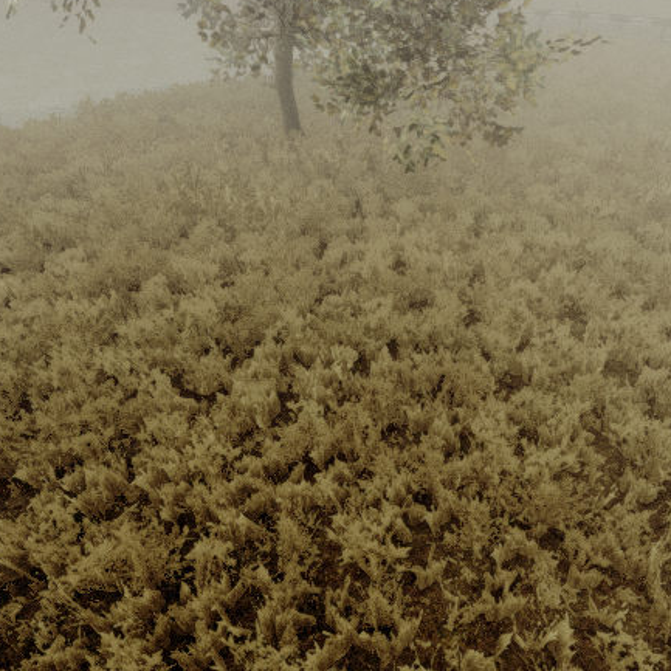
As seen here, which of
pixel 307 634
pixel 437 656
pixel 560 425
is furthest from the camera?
pixel 560 425

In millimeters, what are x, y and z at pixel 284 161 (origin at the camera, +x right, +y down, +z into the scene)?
(-987, -3612, 11030)

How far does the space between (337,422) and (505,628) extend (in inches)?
94.0

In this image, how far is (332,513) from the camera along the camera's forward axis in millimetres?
4488

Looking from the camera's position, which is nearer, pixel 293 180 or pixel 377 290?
pixel 377 290

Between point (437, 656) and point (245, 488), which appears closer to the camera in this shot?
point (437, 656)

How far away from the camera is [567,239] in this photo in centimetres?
696

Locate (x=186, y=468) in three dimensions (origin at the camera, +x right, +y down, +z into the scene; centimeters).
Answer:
(-139, 130, 491)

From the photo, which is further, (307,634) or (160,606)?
(160,606)

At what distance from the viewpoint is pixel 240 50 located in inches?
568

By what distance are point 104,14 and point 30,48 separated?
1633 cm

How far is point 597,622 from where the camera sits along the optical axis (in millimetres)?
3405

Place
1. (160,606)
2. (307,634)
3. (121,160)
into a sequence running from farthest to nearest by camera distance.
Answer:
(121,160), (160,606), (307,634)

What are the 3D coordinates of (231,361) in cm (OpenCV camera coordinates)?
(-126, 36, 646)

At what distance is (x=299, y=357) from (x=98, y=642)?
11.2 feet

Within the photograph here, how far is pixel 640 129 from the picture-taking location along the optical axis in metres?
11.4

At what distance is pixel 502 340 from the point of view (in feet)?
18.4

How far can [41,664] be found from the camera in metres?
3.58

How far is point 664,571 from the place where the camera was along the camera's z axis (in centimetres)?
363

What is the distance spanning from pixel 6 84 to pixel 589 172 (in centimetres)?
2450

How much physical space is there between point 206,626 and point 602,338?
17.8 ft

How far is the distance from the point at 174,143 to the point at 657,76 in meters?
15.7

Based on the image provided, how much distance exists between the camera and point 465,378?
4917 mm
